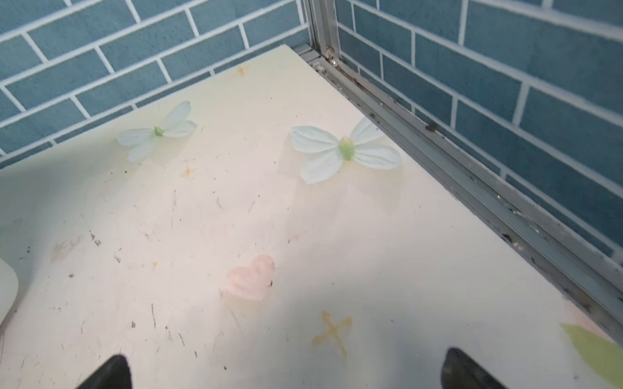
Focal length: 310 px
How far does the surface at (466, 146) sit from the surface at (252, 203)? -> Roughly 21.7cm
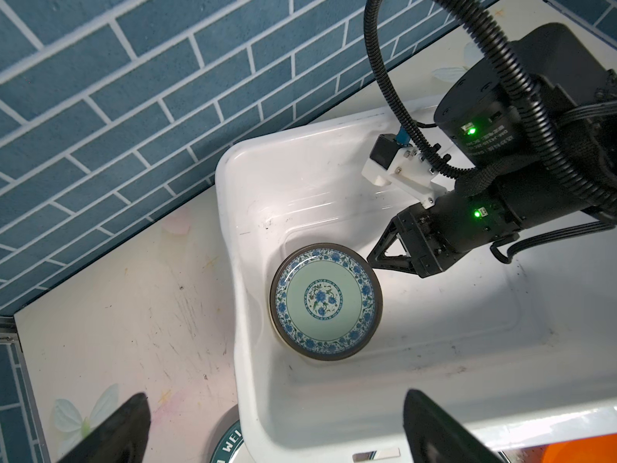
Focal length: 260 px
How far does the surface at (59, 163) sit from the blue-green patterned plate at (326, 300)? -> Roughly 37.2cm
